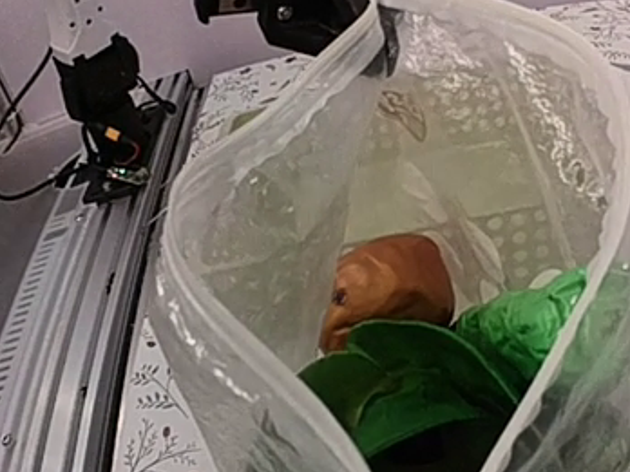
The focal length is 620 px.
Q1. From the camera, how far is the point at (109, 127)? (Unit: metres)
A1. 0.662 m from the camera.

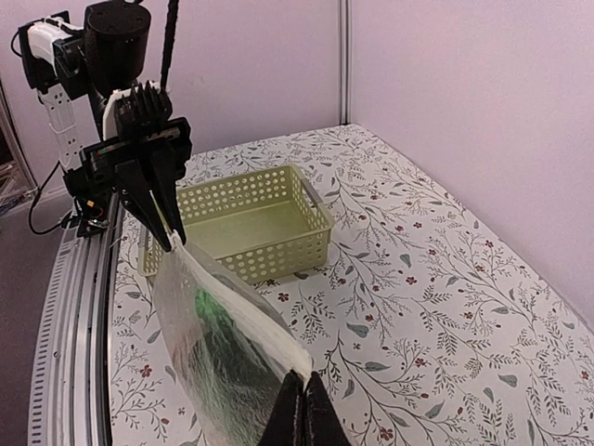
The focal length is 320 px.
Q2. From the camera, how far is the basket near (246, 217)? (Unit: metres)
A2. 0.611 m from the camera.

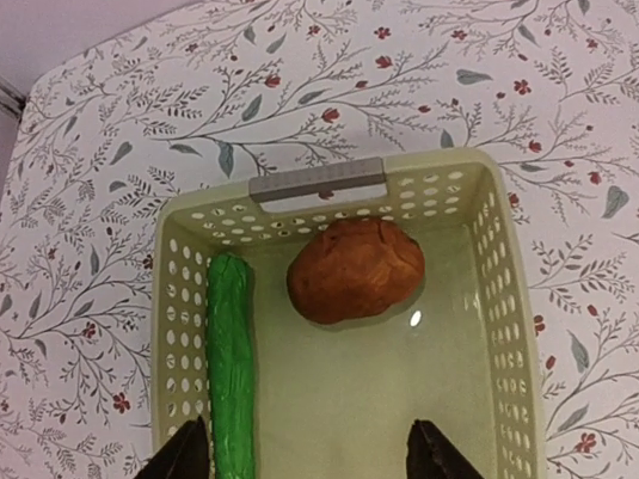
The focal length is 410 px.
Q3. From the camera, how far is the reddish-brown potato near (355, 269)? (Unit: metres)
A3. 0.238 m from the camera.

